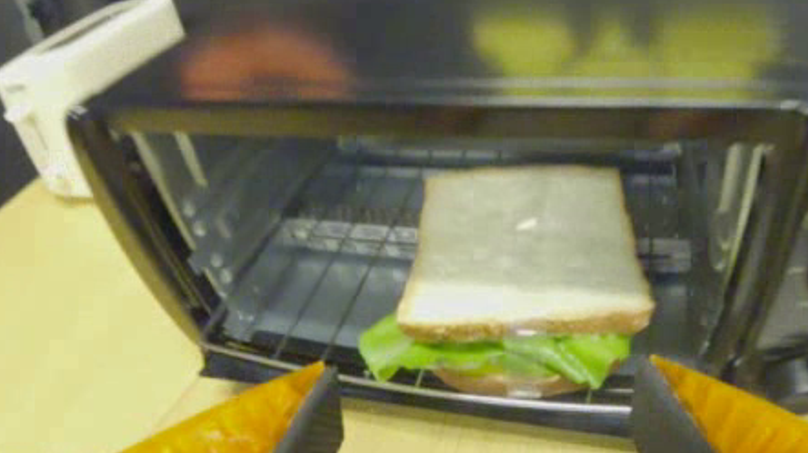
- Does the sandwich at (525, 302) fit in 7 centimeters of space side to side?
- no
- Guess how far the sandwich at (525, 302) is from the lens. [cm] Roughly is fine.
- about 26 centimeters
